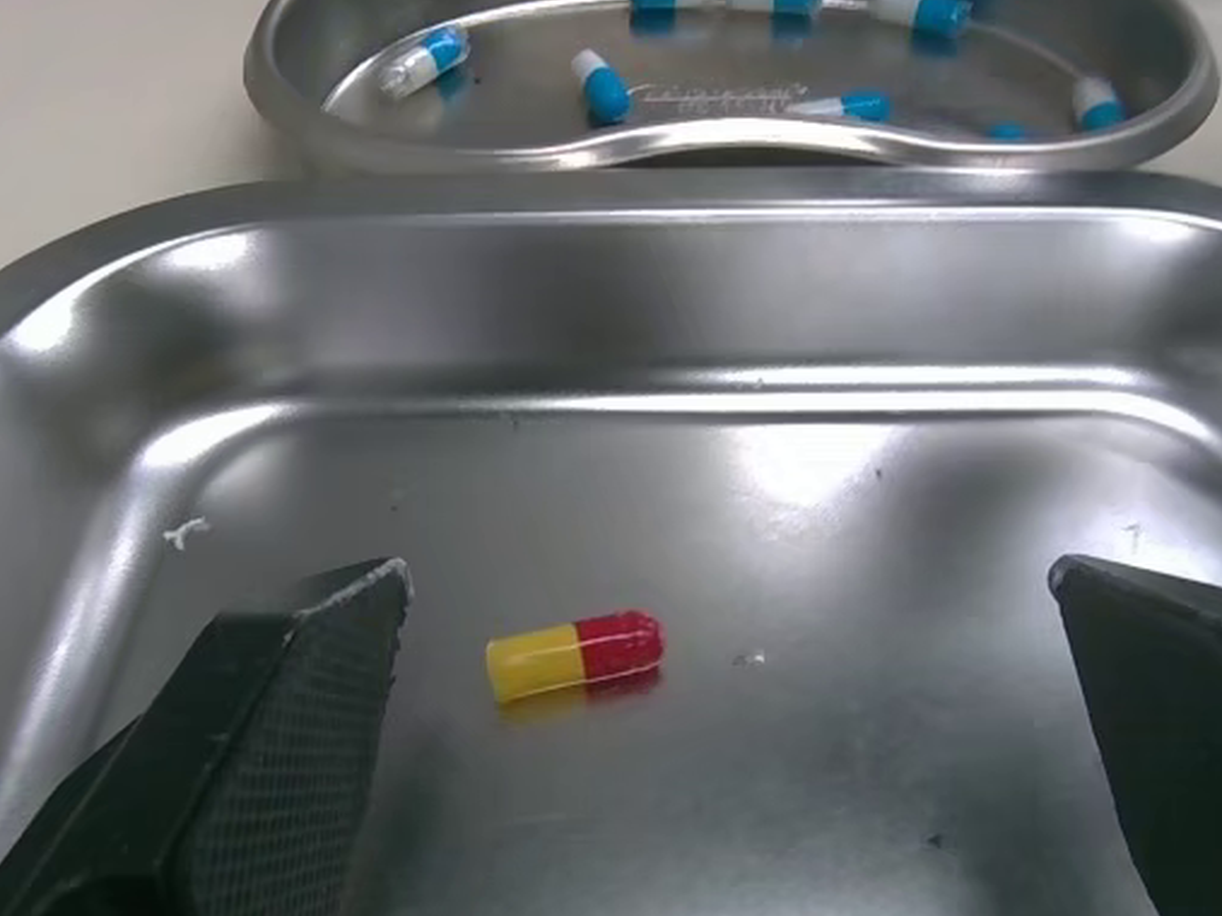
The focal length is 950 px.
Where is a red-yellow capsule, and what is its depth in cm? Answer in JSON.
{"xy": [591, 652], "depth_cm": 11.5}
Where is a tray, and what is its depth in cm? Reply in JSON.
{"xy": [806, 415], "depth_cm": 14.3}
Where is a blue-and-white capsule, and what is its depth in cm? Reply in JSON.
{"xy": [442, 49], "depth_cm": 20.3}
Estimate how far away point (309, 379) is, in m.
0.143
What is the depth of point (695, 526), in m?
0.130
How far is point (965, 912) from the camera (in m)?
0.097
